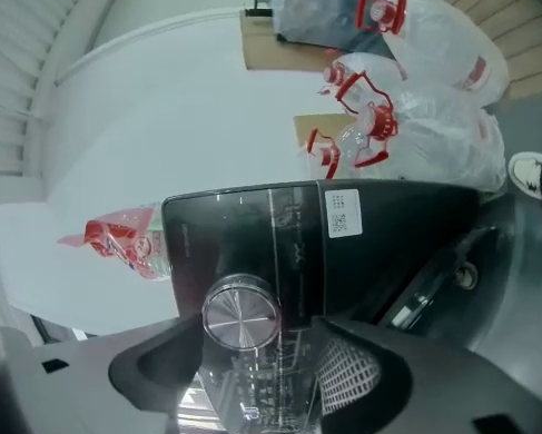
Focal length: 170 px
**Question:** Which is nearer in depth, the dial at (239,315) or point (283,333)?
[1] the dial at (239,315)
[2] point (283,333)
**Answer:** 1

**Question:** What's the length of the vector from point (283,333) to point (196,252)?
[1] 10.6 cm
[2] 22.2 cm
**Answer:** 1

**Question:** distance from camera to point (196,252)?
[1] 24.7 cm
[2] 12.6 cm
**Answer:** 2

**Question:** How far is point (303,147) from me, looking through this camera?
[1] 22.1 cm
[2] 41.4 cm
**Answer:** 2

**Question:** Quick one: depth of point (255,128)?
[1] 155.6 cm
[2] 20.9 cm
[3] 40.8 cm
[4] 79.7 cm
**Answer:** 3

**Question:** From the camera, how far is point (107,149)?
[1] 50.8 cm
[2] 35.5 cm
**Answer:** 2

